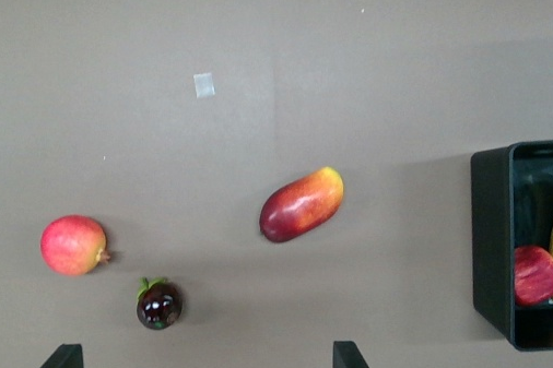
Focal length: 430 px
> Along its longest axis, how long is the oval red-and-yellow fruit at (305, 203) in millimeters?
114mm.
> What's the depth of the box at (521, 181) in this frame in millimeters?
563mm.
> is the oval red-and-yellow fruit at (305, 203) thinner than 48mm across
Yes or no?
No.
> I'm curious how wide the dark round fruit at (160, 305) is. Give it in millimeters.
55mm.
